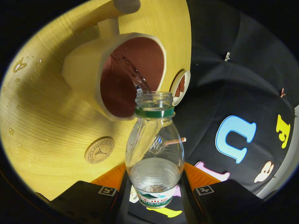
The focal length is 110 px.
whats closer to the camera the round coaster located at (99, 150) or point (157, 189)
point (157, 189)
Would you say point (70, 130) lies more than 30 cm from where the camera is? (yes/no)
no
How far is point (191, 174) from me, looking through this camera? Roughly is fine.
roughly 9 cm
How far from the round coaster located at (99, 150) is point (187, 135)? Roughly is fine.
roughly 49 cm
I'd like to know the distance between point (181, 116) and point (191, 174). Roughly is fine.
roughly 57 cm
Distance between point (70, 130) and point (228, 165) please
Roughly is fine.
roughly 75 cm
From where this photo was taken, how far away is point (187, 135)? Roughly is fine.
roughly 58 cm
For this image, determine the depth of point (82, 146). Roughly is fine.
roughly 18 cm
